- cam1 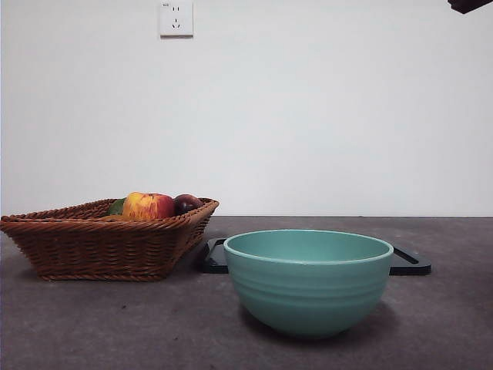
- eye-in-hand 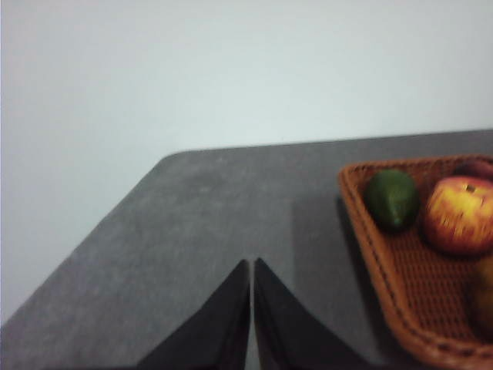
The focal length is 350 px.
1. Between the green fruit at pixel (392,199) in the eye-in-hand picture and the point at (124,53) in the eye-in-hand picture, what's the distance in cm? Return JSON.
{"result_cm": 58}
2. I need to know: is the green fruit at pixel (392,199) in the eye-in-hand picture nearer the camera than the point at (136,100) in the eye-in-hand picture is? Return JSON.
{"result": true}
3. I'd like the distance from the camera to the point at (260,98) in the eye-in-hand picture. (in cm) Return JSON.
{"result_cm": 70}
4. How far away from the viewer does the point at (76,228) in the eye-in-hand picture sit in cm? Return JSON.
{"result_cm": 85}
